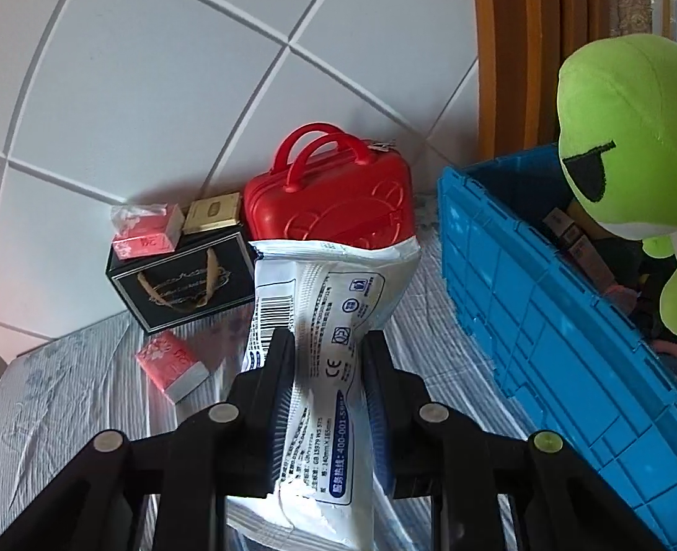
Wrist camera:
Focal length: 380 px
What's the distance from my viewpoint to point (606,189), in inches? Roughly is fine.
5 inches.

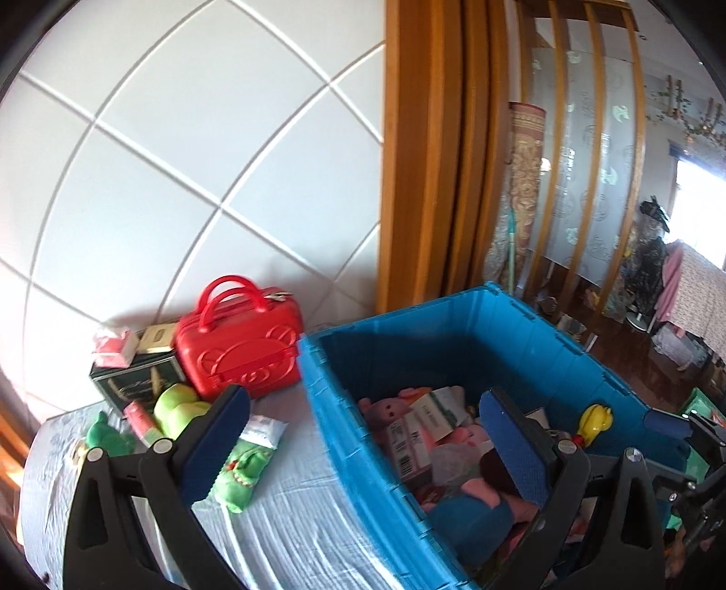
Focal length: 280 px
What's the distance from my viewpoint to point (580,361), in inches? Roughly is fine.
14 inches.

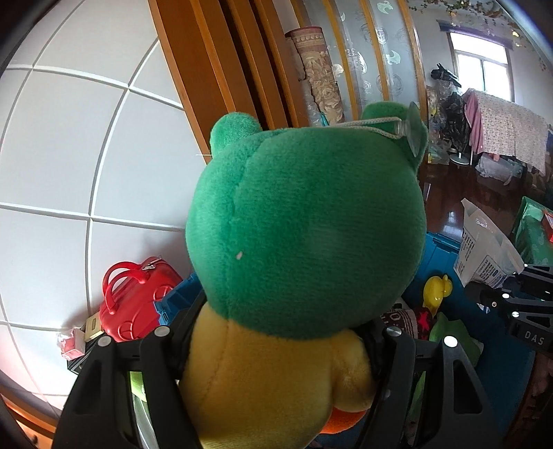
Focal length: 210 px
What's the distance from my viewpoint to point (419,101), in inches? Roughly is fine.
30 inches.

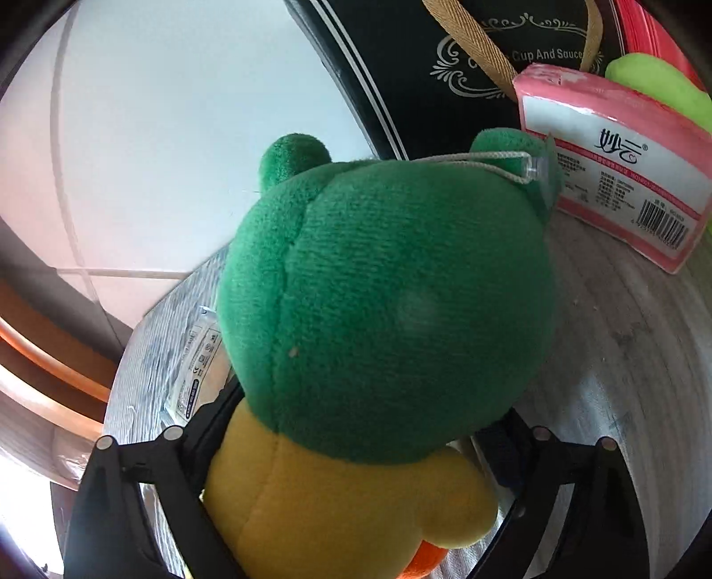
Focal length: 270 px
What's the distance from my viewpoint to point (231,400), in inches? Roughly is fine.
3 inches.

